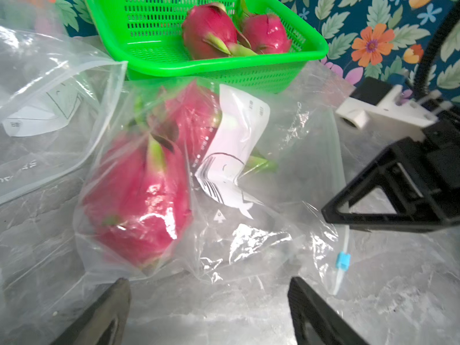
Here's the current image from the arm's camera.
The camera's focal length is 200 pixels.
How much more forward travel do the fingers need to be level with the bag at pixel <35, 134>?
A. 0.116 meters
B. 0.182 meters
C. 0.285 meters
B. 0.182 meters
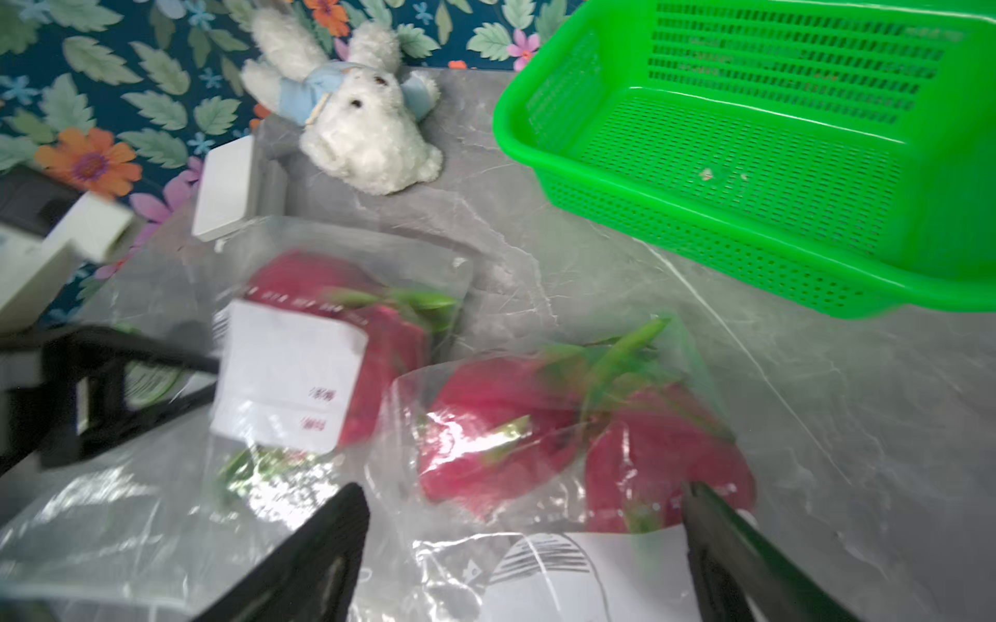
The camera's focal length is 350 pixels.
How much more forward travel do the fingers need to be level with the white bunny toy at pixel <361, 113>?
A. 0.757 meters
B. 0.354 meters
B. 0.354 meters
